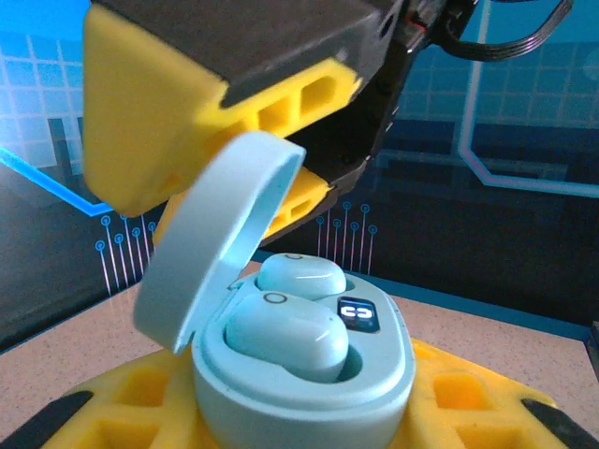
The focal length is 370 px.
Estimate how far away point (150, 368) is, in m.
0.066
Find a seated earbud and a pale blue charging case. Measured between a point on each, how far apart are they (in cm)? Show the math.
Seated earbud: pixel (287, 331), depth ≈ 5.8 cm
Pale blue charging case: pixel (255, 404), depth ≈ 4.8 cm
Difference in the image plane ≈ 0.8 cm
Depth difference = 5.8 - 4.8 = 1.0 cm
Total distance = √(difference in the image plane² + depth difference²) = √(0.8² + 1.0²) = 1.3 cm
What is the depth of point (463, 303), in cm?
62.9
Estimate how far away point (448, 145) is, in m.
0.591
